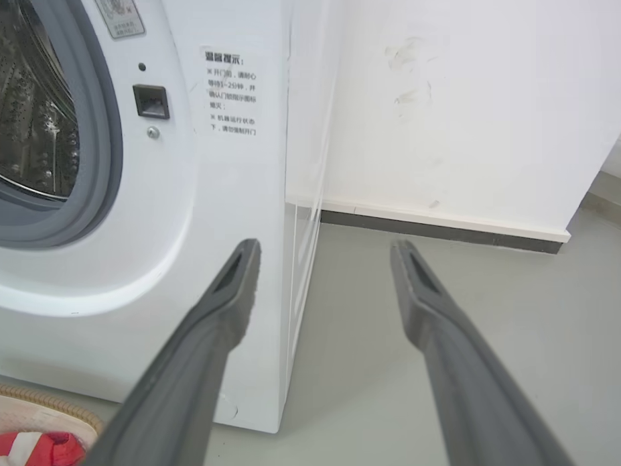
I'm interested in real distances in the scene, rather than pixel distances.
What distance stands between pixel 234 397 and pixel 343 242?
0.55 m

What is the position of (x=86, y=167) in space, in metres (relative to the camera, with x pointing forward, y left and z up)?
(0.270, 0.182, 0.053)

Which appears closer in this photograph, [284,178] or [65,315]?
[284,178]

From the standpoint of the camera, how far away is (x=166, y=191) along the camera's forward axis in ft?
0.90

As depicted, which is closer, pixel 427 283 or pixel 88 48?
pixel 427 283

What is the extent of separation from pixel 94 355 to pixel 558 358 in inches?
31.70

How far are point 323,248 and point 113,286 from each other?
58.3 centimetres

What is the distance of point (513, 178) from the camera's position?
2.662 ft

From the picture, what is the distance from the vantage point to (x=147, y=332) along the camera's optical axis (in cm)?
36.7

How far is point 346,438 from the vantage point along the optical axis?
50.8 cm

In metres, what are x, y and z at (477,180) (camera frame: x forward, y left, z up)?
(0.830, -0.426, 0.134)

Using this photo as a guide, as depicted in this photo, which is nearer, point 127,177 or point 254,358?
point 127,177

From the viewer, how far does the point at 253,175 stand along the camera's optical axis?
0.23 m

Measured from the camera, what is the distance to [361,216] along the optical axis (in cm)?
95.0

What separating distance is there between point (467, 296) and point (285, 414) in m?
0.49

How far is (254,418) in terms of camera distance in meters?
0.46

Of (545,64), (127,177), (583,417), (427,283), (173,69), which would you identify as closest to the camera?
(427,283)

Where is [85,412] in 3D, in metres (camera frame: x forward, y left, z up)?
(0.370, 0.253, -0.201)

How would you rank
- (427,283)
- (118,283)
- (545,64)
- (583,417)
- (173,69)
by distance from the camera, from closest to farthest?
(427,283) → (173,69) → (118,283) → (583,417) → (545,64)

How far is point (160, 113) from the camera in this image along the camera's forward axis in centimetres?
23.4

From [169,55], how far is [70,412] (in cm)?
40.0

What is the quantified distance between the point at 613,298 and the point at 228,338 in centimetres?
105.2

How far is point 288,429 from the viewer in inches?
20.27
